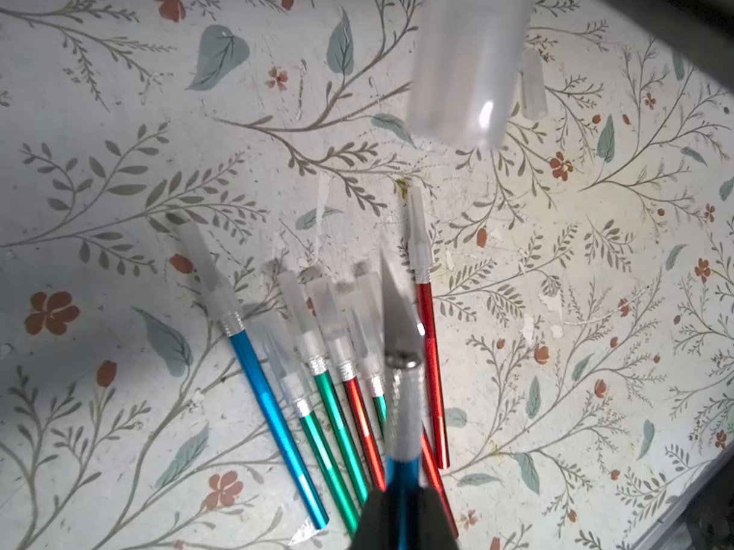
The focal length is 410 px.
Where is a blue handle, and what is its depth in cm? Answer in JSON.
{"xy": [241, 343], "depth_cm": 17.5}
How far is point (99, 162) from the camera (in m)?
0.163
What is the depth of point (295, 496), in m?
0.189
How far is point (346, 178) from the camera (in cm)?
20.6
